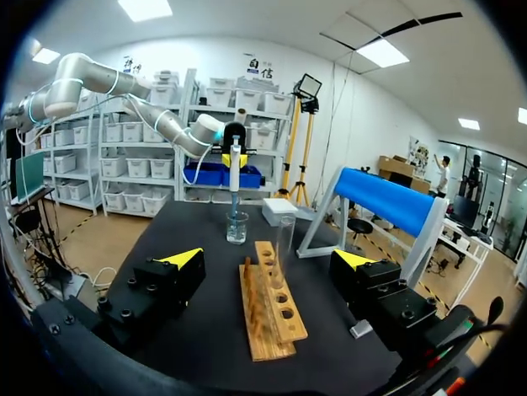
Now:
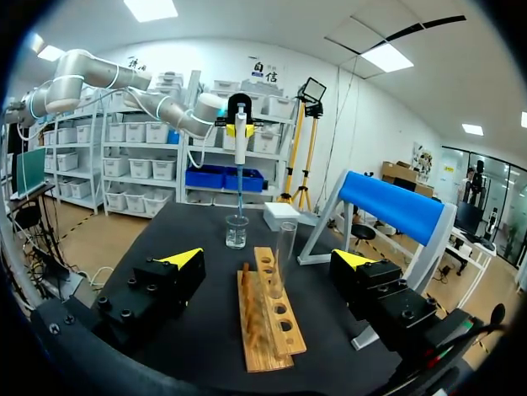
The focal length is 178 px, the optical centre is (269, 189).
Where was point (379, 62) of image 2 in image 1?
[374, 58]
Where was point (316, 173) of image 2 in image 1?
[313, 168]
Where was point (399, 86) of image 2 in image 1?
[395, 81]
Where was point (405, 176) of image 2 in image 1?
[401, 170]
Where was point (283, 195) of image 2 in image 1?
[280, 191]
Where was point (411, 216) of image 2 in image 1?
[403, 210]
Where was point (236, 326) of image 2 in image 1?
[240, 317]
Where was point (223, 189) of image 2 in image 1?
[221, 186]
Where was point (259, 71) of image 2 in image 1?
[255, 67]
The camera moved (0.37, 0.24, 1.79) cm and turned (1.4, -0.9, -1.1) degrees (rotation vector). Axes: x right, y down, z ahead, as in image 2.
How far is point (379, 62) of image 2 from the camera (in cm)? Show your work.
Same point in image 1: (374, 58)
Lens distortion: too large to triangulate
Estimated depth ~ 169.4 cm
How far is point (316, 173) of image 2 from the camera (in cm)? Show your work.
Same point in image 1: (313, 168)
Lens distortion: small
Corrected for the turn = (313, 168) rotated by (-1.4, 0.9, 1.1) degrees = (316, 173)
Disparity in x = 316 - 316 = 0 px, too small to triangulate
Estimated depth ~ 264.6 cm
